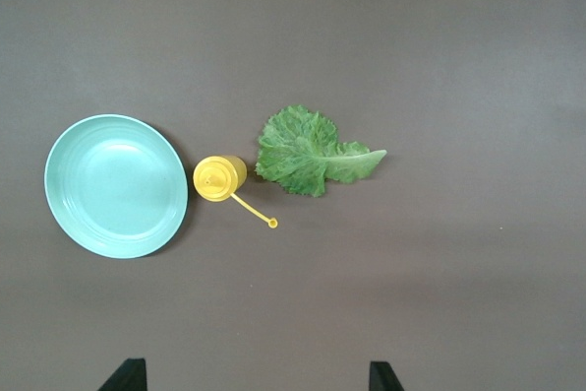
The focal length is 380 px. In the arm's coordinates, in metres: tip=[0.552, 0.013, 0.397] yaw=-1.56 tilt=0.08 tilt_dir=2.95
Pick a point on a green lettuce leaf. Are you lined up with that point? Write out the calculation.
Green lettuce leaf: at (302, 153)
Where the gripper would land: (280, 220)
Offset right in the picture ≈ 0.031 m
Offset up in the picture ≈ 0.095 m
Picture right, in the arm's axes = (cos(yaw), sin(yaw)) = (cos(-1.56), sin(-1.56)) = (0.011, -1.000)
Picture up, in the arm's axes = (-sin(yaw), cos(yaw)) = (1.000, 0.011)
Move = offset right × picture right + offset up × picture up = 0.031 × (0.011, -1.000) + 0.095 × (1.000, 0.011) = (0.095, -0.030) m
Goal = tip + move = (0.552, 0.013) + (0.095, -0.030) = (0.647, -0.017) m
Length of the move = √(0.095² + (-0.030)²) = 0.100 m
Lined up (within 0.02 m)? 0.100 ≥ 0.02, so no
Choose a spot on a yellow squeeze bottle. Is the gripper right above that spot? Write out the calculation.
Yellow squeeze bottle: at (219, 175)
Where the gripper would land: (280, 220)
Offset right in the picture ≈ -0.059 m
Offset up in the picture ≈ 0.072 m
Picture right, in the arm's axes = (cos(yaw), sin(yaw)) = (cos(-1.56), sin(-1.56)) = (0.011, -1.000)
Picture up, in the arm's axes = (-sin(yaw), cos(yaw)) = (1.000, 0.011)
Move = offset right × picture right + offset up × picture up = -0.059 × (0.011, -1.000) + 0.072 × (1.000, 0.011) = (0.071, 0.060) m
Goal = tip + move = (0.552, 0.013) + (0.071, 0.060) = (0.623, 0.073) m
Length of the move = √(0.071² + 0.060²) = 0.093 m
Lined up (within 0.02 m)? 0.093 ≥ 0.02, so no
